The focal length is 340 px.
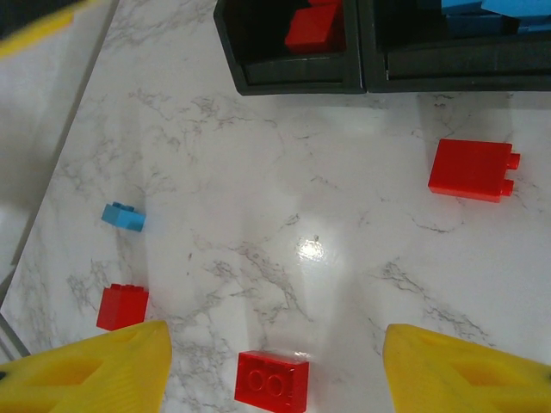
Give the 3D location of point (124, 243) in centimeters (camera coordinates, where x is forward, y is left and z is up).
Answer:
(39.0, 17.4, -4.0)

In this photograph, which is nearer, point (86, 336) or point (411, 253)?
point (411, 253)

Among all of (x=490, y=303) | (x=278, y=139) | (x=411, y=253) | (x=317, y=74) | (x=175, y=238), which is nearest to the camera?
(x=490, y=303)

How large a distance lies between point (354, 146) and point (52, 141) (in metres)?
0.56

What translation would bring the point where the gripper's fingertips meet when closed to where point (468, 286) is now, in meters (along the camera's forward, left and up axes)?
(0.103, -0.113, -0.009)

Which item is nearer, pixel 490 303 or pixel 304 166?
pixel 490 303

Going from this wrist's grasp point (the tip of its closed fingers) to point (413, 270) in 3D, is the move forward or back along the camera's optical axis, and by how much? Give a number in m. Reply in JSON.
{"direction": "forward", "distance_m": 0.122}

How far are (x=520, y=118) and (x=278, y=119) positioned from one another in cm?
18.1

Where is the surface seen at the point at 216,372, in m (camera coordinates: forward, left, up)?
(0.279, 0.049, -0.135)

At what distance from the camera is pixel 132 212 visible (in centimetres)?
37.5

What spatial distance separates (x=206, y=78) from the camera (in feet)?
1.25

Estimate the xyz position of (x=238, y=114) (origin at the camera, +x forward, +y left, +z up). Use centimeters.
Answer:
(33.8, 3.7, 9.5)

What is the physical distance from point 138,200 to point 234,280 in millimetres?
178

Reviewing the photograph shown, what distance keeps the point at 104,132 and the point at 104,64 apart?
0.439 ft

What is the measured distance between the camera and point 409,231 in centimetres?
22.2

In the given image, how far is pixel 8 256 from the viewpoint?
1.877 feet

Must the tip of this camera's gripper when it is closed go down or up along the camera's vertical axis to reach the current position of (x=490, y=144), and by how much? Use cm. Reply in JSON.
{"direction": "up", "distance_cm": 7.3}

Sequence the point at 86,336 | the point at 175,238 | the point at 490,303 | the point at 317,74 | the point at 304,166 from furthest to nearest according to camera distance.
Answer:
the point at 86,336, the point at 175,238, the point at 304,166, the point at 317,74, the point at 490,303

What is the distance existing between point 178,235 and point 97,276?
14.2 centimetres

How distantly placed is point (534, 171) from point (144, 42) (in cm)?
49.2

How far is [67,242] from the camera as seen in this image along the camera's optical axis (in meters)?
0.46

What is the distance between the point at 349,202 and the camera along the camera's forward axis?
250mm

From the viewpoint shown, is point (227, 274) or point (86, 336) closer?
point (227, 274)

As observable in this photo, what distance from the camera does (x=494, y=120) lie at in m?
0.21

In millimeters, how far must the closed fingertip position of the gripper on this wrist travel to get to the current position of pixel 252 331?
187

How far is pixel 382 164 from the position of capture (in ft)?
0.80

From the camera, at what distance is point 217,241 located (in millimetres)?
313
